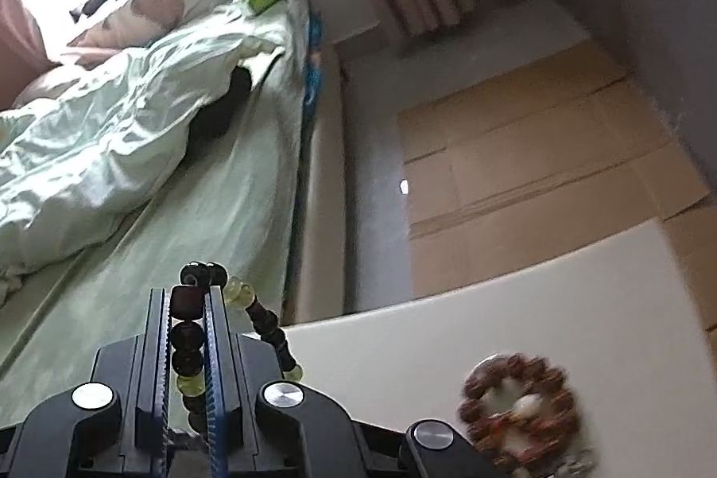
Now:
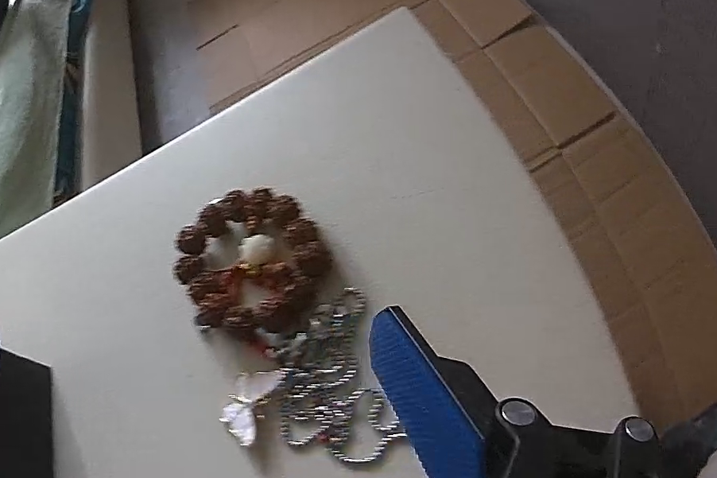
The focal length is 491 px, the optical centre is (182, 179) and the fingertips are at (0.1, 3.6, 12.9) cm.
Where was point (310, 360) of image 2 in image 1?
out of view
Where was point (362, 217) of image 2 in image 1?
[604, 394]
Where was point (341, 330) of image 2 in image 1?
[576, 477]
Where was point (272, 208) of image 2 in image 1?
[547, 377]
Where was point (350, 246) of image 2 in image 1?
[593, 415]
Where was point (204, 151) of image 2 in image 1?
[484, 309]
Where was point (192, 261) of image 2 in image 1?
[475, 407]
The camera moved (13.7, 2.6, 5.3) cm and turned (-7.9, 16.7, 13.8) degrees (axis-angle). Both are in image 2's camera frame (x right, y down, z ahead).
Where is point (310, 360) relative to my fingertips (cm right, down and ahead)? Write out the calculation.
Match in image 1: out of view, so can't triangulate
Depth by eye ≈ 22.4 cm
Right of the camera ≈ 6.3 cm
Down from the camera ≈ 8.9 cm
From the fingertips = (right, down, depth) − fingertips = (6.3, 8.9, 22.4) − (0.1, 3.6, 12.9) = (6.2, 5.3, 9.5) cm
Would closing now pinch that exact spot? no
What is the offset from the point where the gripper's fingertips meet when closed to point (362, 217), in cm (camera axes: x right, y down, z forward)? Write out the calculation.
Match in image 1: (604, 394)
Lens distortion: too large to triangulate
Depth by eye ≈ 24.7 cm
Right of the camera ≈ 9.6 cm
Down from the camera ≈ 2.0 cm
From the fingertips = (right, down, depth) − fingertips = (9.6, 2.0, 24.7) − (0.1, 3.6, 12.9) = (9.5, -1.6, 11.8) cm
Would closing now pinch that exact spot? no
